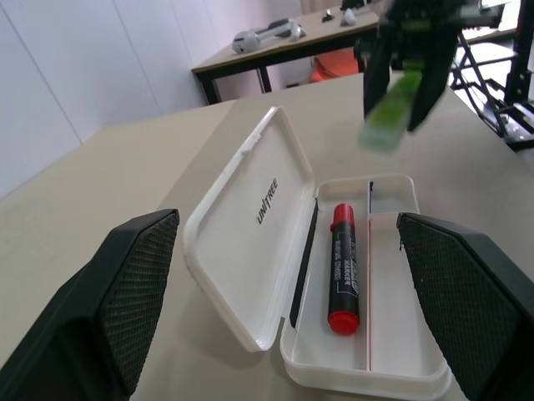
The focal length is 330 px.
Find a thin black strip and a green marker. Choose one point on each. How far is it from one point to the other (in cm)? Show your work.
Thin black strip: at (295, 308), depth ≈ 21.3 cm
Green marker: at (386, 123), depth ≈ 23.0 cm
Difference in the image plane ≈ 14.0 cm
Depth difference = 23.0 − 21.3 = 1.7 cm
Total distance = √(difference in the image plane² + depth difference²) = √(14.0² + 1.7²) = 14.1 cm
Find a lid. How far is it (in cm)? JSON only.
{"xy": [245, 233], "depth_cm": 20.7}
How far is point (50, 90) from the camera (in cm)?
71.1
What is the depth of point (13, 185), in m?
0.615
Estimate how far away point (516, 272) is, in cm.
6.4
